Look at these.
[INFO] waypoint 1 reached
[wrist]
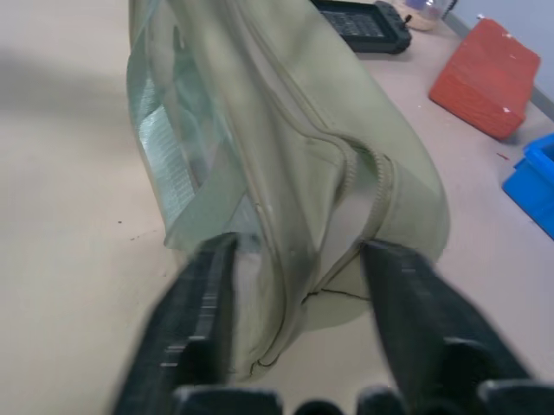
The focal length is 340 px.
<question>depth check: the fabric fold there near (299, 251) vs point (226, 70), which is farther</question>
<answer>point (226, 70)</answer>
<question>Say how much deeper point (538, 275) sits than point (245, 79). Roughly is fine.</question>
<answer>234 mm</answer>
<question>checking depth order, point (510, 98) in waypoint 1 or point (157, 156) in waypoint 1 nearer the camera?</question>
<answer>point (157, 156) in waypoint 1</answer>
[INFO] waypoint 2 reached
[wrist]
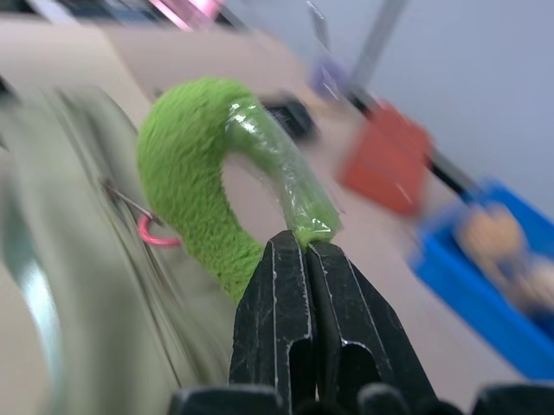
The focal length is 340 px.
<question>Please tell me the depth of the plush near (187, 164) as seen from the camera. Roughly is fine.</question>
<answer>104 mm</answer>
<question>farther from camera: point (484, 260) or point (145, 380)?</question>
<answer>point (484, 260)</answer>
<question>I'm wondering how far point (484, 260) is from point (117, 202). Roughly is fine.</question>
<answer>437 mm</answer>
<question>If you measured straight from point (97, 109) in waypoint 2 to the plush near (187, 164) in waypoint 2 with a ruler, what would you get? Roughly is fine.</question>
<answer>309 mm</answer>
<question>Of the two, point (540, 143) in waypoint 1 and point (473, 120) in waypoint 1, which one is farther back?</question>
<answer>point (473, 120) in waypoint 1</answer>
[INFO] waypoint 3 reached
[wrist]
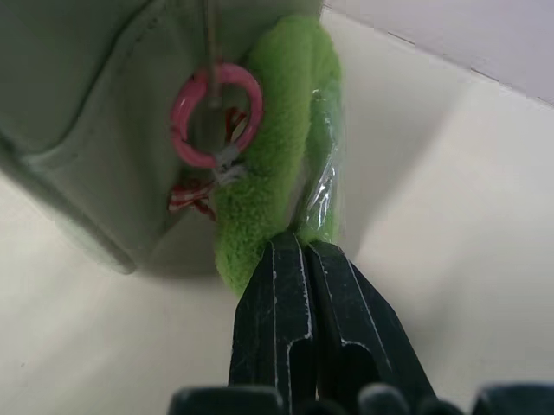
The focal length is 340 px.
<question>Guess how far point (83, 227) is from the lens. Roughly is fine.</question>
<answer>75 mm</answer>
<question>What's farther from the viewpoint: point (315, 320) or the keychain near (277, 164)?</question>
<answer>the keychain near (277, 164)</answer>
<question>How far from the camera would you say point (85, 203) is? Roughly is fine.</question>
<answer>71 mm</answer>
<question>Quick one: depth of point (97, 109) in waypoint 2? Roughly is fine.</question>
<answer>355 mm</answer>
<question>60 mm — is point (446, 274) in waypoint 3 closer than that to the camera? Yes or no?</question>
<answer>no</answer>
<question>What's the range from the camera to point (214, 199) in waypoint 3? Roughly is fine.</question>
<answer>94 mm</answer>
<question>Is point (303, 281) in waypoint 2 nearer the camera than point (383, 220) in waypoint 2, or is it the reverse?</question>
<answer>point (303, 281) in waypoint 2</answer>
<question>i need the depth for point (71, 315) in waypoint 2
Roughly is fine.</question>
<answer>209 mm</answer>
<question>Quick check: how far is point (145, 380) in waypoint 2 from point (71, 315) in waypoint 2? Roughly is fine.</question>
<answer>60 mm</answer>
